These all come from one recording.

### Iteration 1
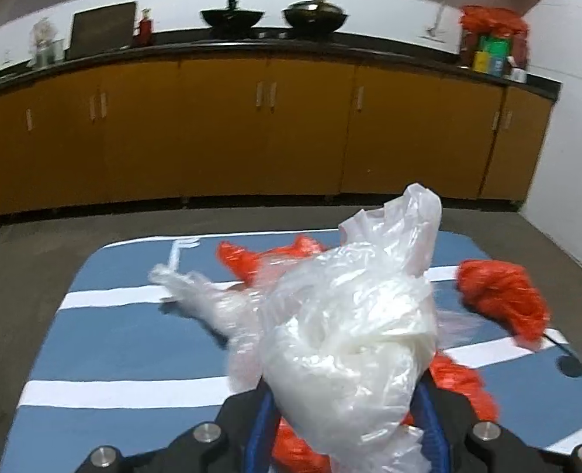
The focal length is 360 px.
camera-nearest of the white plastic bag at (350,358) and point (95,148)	the white plastic bag at (350,358)
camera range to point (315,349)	0.1 meters
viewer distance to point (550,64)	1.5 meters
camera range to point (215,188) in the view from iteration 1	1.7 meters

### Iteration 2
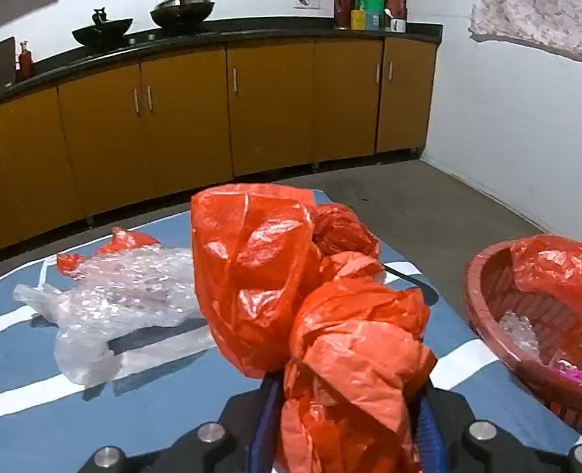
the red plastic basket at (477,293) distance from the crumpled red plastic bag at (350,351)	0.3 meters
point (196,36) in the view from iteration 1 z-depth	1.7 meters
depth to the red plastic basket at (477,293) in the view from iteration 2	0.3 meters
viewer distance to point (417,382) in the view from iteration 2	0.1 meters
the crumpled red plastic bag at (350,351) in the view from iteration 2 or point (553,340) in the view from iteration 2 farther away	point (553,340) in the view from iteration 2
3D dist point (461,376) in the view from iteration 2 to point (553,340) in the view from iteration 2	0.3 meters
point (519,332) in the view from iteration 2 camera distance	0.3 meters
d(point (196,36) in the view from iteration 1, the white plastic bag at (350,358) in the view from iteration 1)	2.1 meters
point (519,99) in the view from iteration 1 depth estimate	1.5 meters
